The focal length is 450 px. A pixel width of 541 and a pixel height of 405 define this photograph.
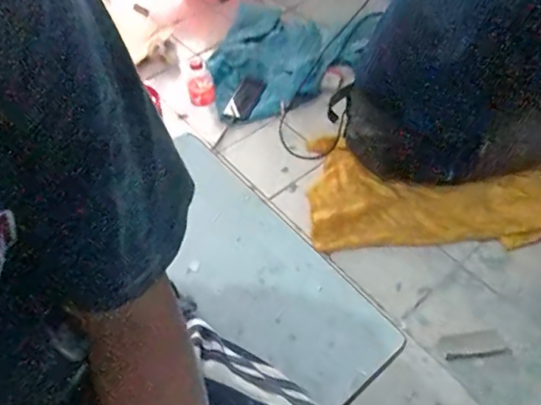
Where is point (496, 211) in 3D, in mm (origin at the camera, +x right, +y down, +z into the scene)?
(494, 21, 990)

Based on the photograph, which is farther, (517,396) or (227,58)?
(227,58)

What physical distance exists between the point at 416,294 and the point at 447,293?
6.2cm

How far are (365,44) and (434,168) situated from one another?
1.347ft

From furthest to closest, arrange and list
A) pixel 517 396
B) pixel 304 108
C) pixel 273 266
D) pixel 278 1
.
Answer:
pixel 278 1 > pixel 304 108 > pixel 517 396 > pixel 273 266

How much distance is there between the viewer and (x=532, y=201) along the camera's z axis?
3.136 ft

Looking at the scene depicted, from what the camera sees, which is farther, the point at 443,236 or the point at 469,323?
the point at 443,236

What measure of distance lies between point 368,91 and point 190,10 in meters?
0.77

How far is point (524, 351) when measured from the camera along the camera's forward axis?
0.83 meters

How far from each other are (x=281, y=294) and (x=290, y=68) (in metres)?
0.98

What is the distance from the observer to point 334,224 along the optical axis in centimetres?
104.6

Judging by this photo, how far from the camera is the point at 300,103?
1.33m

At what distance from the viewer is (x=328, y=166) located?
1130 mm

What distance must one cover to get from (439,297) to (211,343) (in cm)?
64.9

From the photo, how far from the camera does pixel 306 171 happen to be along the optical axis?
113.3cm

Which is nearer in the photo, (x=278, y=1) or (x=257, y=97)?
(x=257, y=97)

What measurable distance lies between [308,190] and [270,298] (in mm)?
574

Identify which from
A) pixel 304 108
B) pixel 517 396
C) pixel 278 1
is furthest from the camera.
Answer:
pixel 278 1

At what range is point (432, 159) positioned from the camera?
1255 millimetres

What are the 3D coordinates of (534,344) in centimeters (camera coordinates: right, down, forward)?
(49.0, 26.5, 84.2)

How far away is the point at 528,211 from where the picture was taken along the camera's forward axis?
3.155 ft

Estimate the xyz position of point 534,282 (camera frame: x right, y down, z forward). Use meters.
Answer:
(0.540, 0.163, 0.928)

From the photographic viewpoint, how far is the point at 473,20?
3.434 feet
